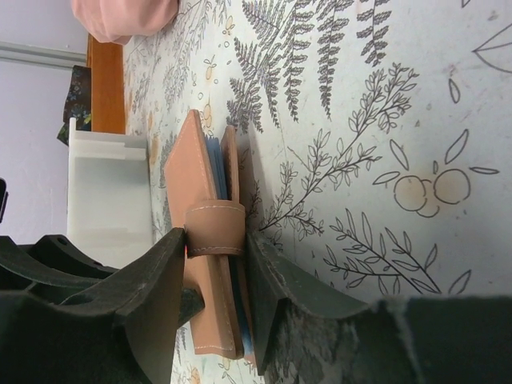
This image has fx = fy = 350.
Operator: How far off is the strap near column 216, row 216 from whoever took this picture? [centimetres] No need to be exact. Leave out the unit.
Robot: 14
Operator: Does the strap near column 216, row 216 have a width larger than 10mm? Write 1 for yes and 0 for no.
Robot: 1
